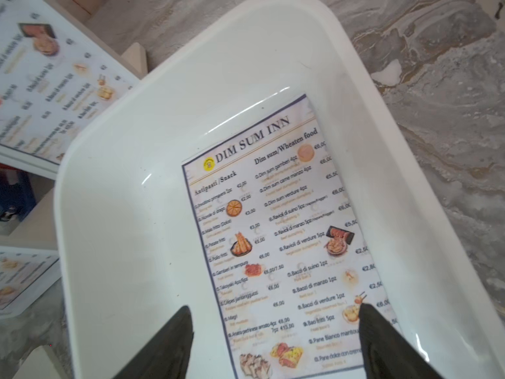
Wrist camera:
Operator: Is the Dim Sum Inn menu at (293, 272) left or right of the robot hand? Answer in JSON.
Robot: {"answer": "right"}
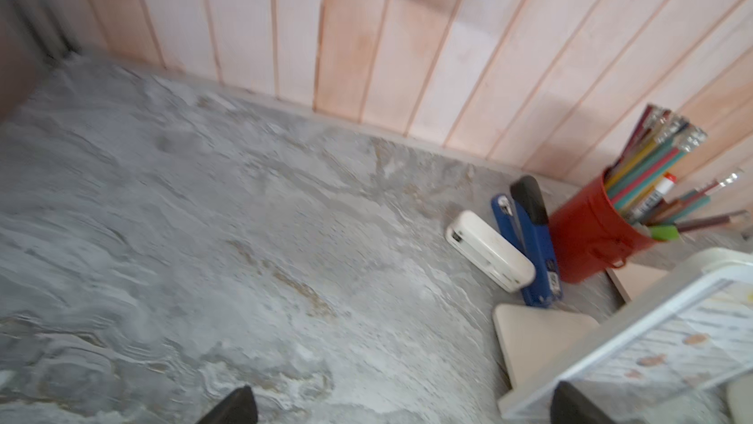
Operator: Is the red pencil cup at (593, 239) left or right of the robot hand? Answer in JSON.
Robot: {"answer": "right"}
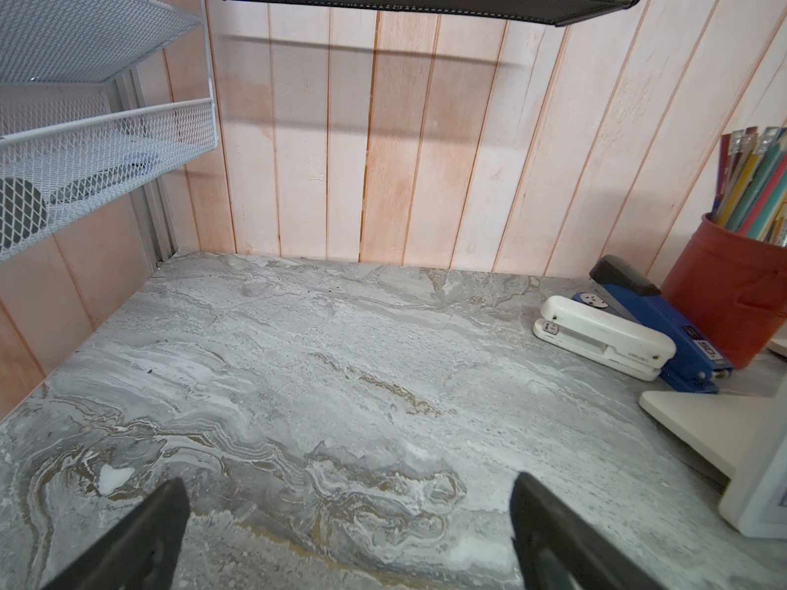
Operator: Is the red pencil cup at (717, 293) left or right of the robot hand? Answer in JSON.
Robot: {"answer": "right"}
